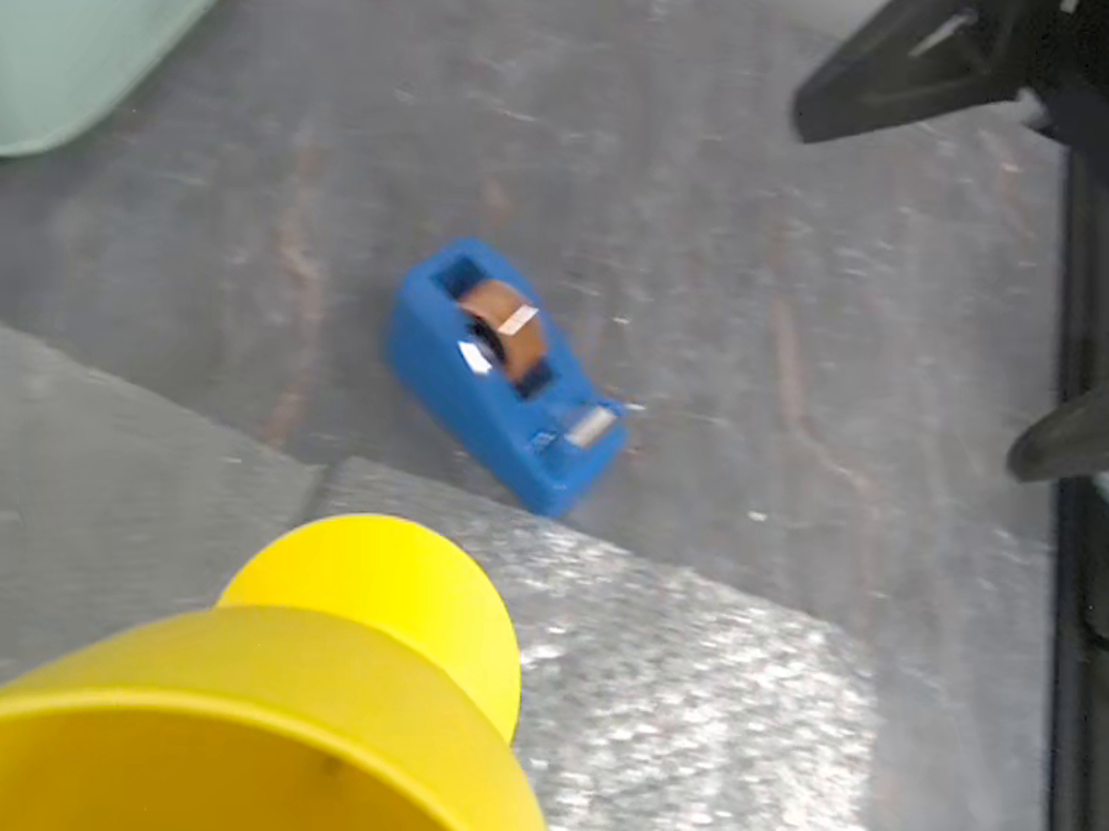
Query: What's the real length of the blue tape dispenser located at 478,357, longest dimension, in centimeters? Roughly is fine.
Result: 12 cm
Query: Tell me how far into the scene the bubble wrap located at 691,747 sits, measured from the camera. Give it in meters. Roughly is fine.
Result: 0.41 m
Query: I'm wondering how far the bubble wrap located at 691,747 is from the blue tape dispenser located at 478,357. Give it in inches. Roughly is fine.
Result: 7 in
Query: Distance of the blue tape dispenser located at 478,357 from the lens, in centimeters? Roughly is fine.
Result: 42 cm
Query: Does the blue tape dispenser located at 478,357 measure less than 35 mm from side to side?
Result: no
